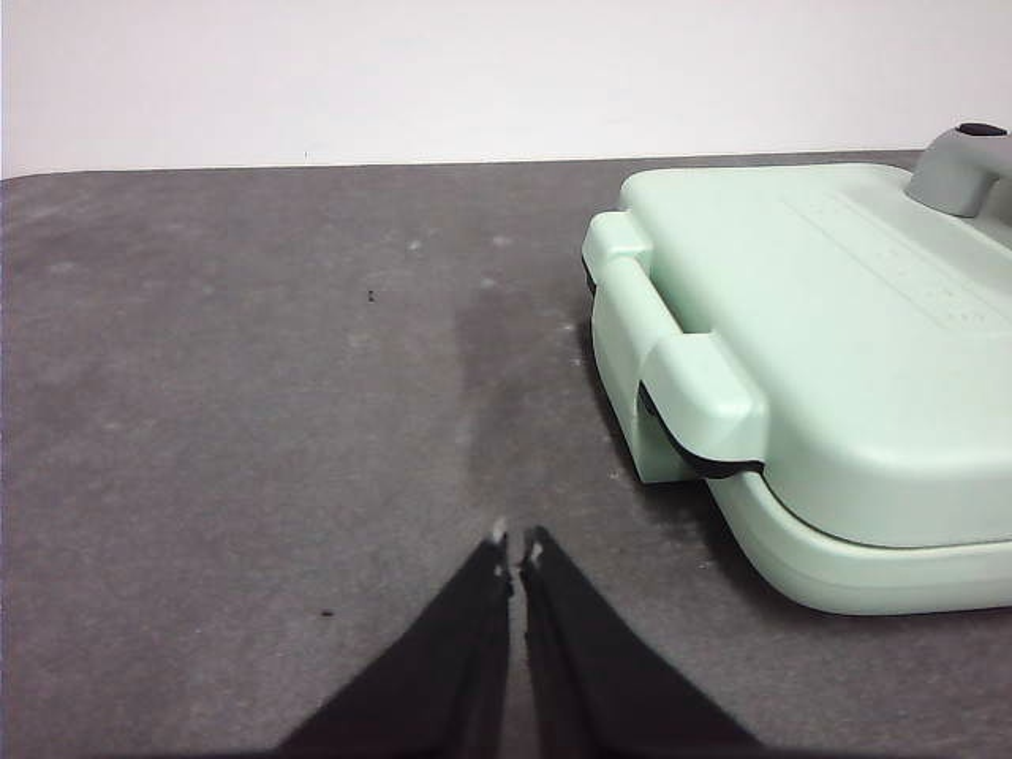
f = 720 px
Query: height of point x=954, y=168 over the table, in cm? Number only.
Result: 10.9
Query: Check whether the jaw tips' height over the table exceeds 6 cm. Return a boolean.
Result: true
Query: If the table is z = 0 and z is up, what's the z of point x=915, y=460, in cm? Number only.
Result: 8.2
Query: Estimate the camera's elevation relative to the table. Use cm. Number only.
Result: 20.6
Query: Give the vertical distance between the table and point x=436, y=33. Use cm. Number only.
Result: 11.0
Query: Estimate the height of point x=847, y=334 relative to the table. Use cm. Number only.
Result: 8.6
